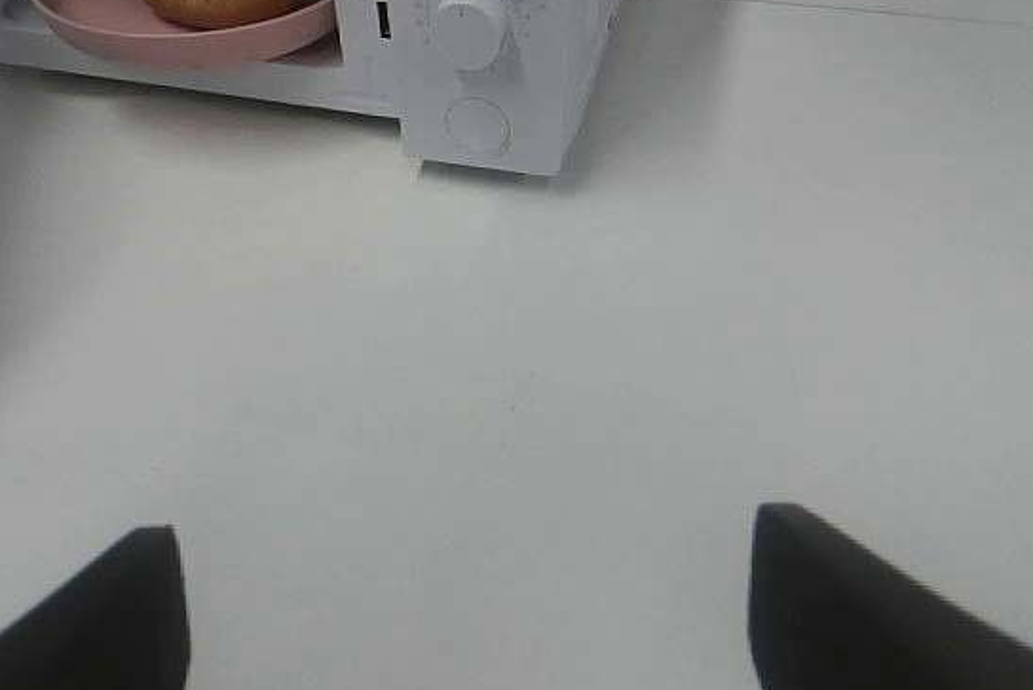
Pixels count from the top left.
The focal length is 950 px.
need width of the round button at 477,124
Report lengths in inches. Roughly 1.3 inches.
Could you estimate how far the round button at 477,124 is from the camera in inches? Roughly 20.4 inches.
